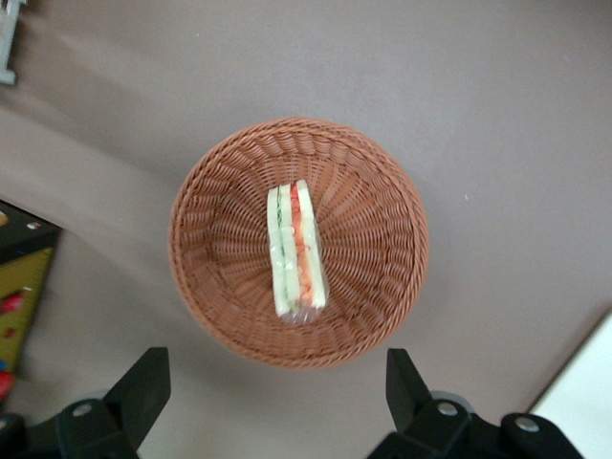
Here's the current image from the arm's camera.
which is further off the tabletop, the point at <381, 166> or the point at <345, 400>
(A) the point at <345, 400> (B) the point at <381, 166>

(B)

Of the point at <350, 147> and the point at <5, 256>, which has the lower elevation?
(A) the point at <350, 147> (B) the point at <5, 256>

(A)

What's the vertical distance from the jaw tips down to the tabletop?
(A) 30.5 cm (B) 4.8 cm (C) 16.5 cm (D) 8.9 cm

(A)

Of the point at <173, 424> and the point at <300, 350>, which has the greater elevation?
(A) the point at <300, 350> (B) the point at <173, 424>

(A)

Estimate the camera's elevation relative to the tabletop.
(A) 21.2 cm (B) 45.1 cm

(B)

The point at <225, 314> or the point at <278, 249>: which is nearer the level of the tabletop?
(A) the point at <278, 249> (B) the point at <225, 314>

(B)

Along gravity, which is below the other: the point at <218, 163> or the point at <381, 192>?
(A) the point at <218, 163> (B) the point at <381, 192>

(B)

